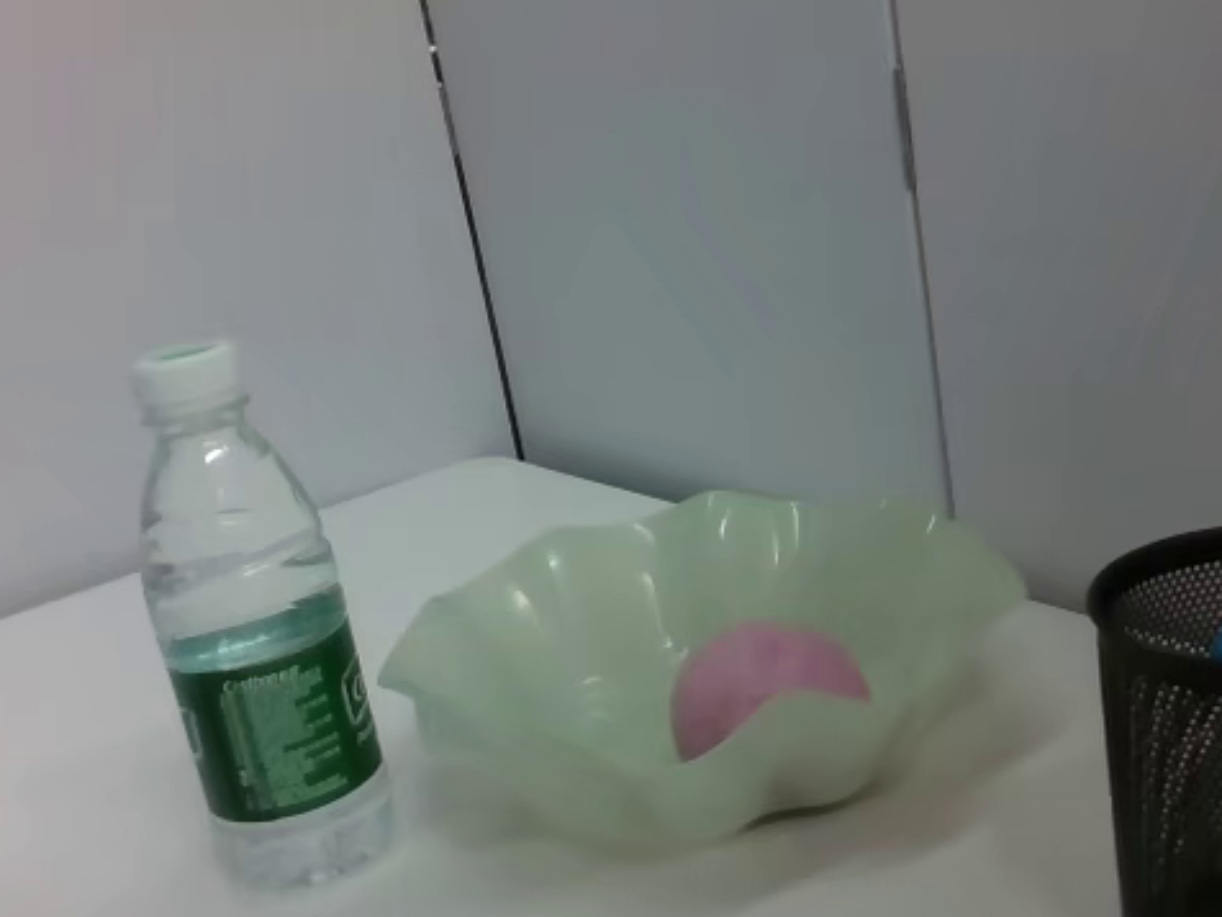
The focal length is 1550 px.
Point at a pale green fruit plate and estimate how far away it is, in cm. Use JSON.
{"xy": [535, 674], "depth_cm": 58.5}
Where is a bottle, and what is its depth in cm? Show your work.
Location: (245, 599)
Opposite edges: (182, 347), (316, 883)
Span in pixels = √((316 - 182)² + (883 - 347)²) = 552 px
Real span ≈ 17.8 cm
Depth = focal length · real span / span in pixels = 1550 · 17.8 / 552 = 50.0 cm
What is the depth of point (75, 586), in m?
0.881
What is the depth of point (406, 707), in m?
0.639
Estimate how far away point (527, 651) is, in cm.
58.9
